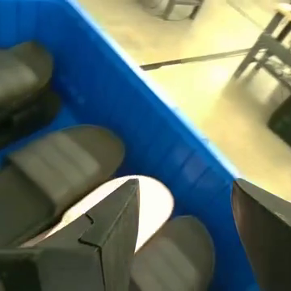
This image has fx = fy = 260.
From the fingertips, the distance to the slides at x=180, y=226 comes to 256 mm.
